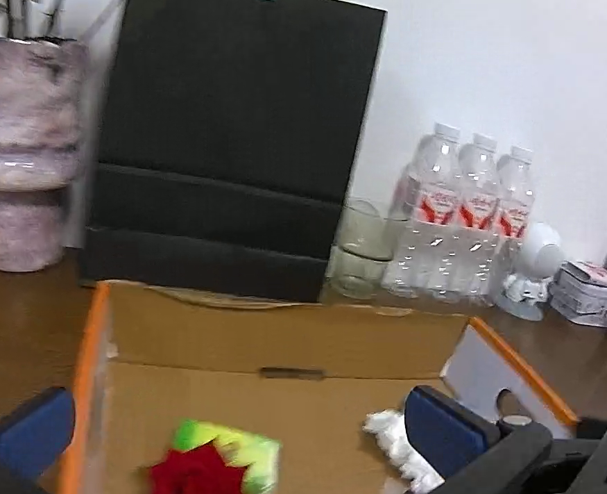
<question>Less than 60 cm between the lens and point (273, 64)? Write 1 for yes and 0 for no.</question>
<answer>1</answer>
<question>Next, the distance between point (350, 234) and point (274, 317). [centimeters]</question>
<answer>Around 26.1 cm</answer>
<question>Which is the far one, point (14, 433) or point (274, 317)?</question>
<answer>Point (274, 317)</answer>
